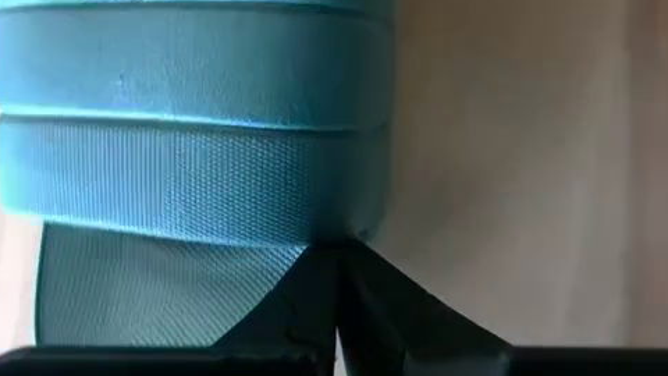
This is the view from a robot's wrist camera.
At what distance from the camera does point x=345, y=268 appear?
A. 31.4 centimetres
B. 4.5 centimetres
C. 8.6 centimetres
D. 16.5 centimetres
-> C
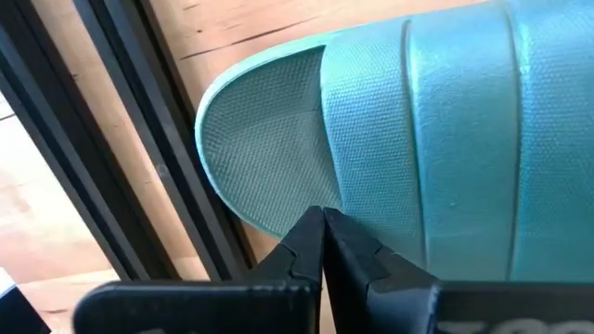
At what distance from the camera does point x=195, y=257 appear?
A. 10.9 centimetres
B. 17.9 centimetres
-> B
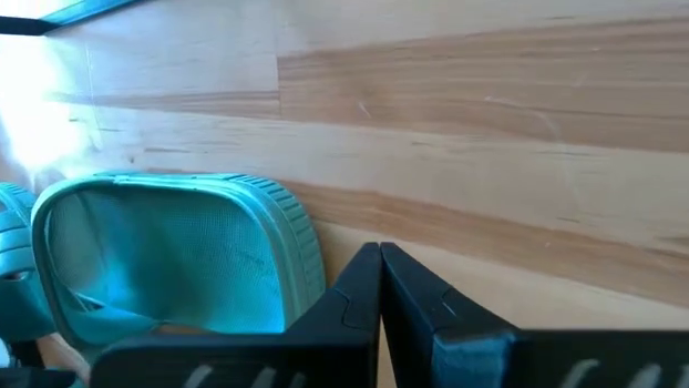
At what distance from the camera does point x=186, y=97 appear?
A. 36.8 centimetres
B. 19.2 centimetres
-> B
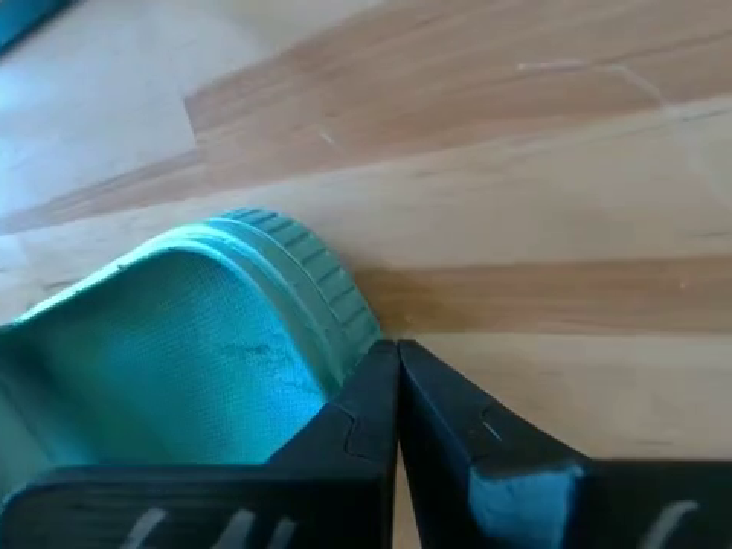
At what distance from the camera does point x=328, y=166 appear?
A. 5.4 centimetres
B. 8.0 centimetres
C. 11.9 centimetres
D. 17.8 centimetres
-> C
